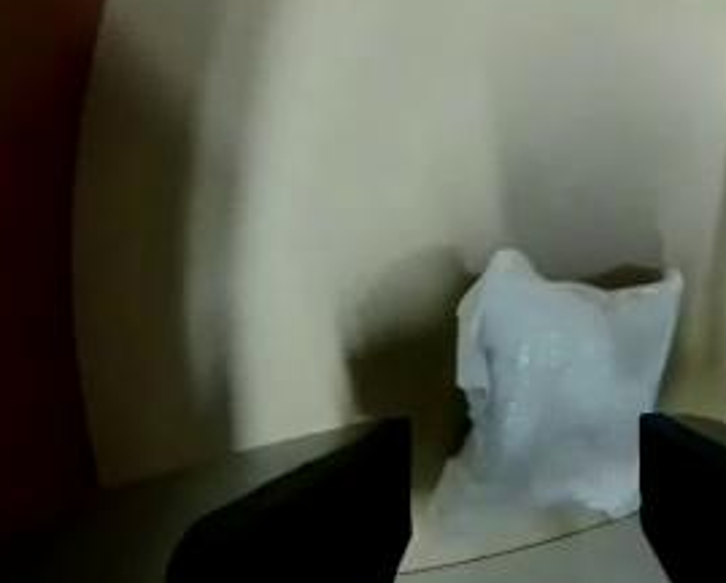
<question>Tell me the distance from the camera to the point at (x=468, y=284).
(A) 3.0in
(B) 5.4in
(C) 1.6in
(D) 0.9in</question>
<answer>B</answer>
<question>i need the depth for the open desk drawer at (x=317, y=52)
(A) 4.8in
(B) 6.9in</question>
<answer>A</answer>
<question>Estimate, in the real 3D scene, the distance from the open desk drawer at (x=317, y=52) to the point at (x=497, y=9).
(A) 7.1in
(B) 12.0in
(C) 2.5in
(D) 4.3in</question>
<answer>C</answer>
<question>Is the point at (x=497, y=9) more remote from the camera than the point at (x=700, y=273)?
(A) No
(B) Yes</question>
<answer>A</answer>
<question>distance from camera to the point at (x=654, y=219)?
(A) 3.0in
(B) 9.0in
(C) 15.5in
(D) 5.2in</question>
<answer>D</answer>
